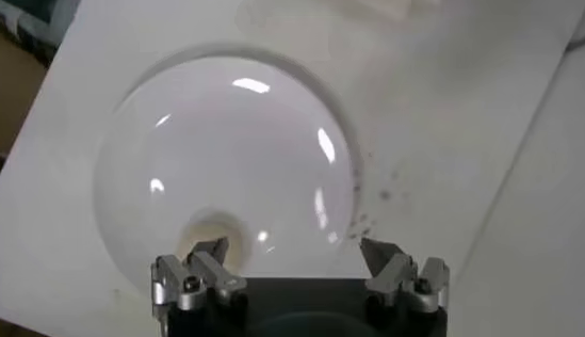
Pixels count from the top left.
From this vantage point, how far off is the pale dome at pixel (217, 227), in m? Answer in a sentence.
In camera coordinates, the pale dome at pixel (217, 227) has a depth of 0.443 m.

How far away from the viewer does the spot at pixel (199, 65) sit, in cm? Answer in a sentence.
Looking through the camera, the spot at pixel (199, 65) is about 40.4 cm away.

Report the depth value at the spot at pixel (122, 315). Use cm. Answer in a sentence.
The estimated depth of the spot at pixel (122, 315) from the camera is 43.7 cm.

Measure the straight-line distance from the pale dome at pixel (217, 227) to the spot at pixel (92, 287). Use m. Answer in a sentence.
The spot at pixel (92, 287) lies at a distance from the pale dome at pixel (217, 227) of about 0.173 m.

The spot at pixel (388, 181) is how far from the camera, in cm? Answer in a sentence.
The distance from the camera to the spot at pixel (388, 181) is 47.5 cm.

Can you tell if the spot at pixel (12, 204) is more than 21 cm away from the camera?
yes

